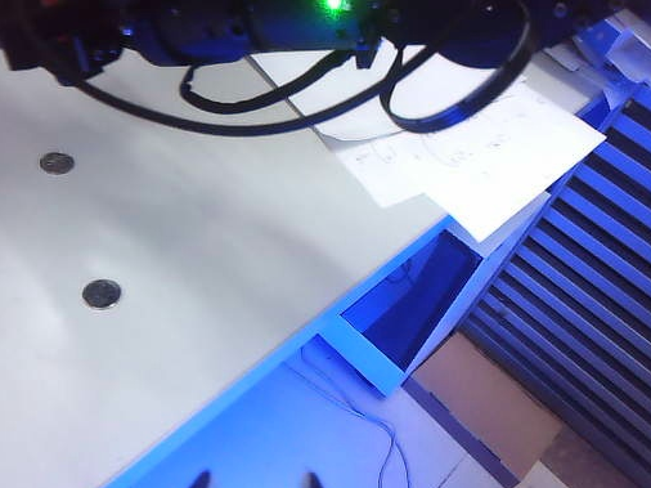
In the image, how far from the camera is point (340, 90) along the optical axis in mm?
478

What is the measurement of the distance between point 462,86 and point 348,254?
24.1 centimetres

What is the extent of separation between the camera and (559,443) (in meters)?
1.185

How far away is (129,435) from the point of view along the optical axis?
0.868 feet

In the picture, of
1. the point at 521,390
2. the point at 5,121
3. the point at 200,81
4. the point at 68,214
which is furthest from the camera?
the point at 521,390

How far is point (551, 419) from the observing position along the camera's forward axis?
1182mm

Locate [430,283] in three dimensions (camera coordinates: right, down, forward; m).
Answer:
(0.173, 0.066, 0.967)

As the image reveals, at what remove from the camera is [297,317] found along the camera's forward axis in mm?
327

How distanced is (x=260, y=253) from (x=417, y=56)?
0.553 feet

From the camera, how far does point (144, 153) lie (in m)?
0.382

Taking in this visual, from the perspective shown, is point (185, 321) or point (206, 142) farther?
point (206, 142)

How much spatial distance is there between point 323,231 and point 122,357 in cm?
14.6

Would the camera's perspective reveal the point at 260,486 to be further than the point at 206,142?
Yes

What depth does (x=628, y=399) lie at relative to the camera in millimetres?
1078

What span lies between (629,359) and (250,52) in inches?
39.62

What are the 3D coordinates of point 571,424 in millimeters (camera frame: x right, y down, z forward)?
(498, 365, 1194)

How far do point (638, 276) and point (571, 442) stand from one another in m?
0.420

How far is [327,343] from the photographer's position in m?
1.223

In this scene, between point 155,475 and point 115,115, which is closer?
point 115,115

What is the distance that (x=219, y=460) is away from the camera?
3.340 feet

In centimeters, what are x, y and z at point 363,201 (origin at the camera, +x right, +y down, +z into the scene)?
(2.6, -2.9, 40.0)

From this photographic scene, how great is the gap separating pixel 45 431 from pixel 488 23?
24.6cm

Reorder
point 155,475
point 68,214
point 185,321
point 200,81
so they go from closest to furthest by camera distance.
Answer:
point 185,321 → point 68,214 → point 200,81 → point 155,475
